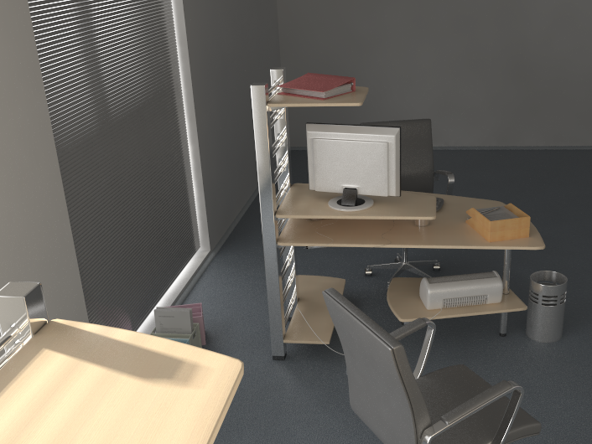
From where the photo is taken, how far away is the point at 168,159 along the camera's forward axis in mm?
5017

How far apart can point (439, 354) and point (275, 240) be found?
1.16m

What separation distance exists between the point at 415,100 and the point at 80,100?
5000 millimetres

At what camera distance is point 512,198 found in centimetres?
660

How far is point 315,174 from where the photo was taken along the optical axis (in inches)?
159

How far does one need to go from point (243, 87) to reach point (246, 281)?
2.15m

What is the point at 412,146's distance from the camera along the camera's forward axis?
5.09m

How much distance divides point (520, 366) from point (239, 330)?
1696mm

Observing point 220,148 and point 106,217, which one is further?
point 220,148

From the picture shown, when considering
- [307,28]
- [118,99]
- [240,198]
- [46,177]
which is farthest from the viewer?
[307,28]

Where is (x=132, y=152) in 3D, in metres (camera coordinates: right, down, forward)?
(-0.96, -0.41, 4.44)

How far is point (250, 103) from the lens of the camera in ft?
22.7

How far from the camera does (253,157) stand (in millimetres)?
7061

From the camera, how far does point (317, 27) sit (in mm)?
8045

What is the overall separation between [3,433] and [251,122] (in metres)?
5.87

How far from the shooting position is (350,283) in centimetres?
514

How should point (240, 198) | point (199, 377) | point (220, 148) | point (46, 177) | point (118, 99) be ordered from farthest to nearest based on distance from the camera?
1. point (240, 198)
2. point (220, 148)
3. point (118, 99)
4. point (46, 177)
5. point (199, 377)

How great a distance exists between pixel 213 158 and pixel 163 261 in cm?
117

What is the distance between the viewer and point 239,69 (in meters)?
6.54

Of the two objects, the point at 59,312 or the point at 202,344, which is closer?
the point at 59,312

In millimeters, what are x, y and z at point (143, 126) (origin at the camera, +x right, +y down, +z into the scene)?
(-924, -576, 4607)

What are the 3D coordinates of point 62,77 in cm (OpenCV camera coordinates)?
(-110, -68, 362)

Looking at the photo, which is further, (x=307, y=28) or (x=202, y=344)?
(x=307, y=28)
